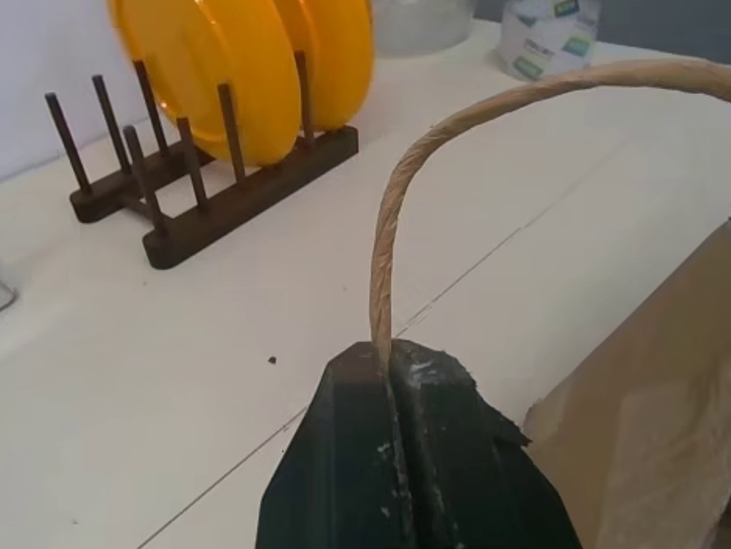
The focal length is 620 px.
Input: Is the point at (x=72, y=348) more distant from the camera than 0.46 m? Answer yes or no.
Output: No.
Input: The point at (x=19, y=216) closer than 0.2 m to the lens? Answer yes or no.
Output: No.
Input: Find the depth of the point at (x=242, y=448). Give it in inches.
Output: Somewhere near 10.7 in.
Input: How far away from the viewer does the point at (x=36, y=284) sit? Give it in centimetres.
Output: Around 38.1 cm.
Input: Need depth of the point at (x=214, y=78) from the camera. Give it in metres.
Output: Depth: 0.392 m.
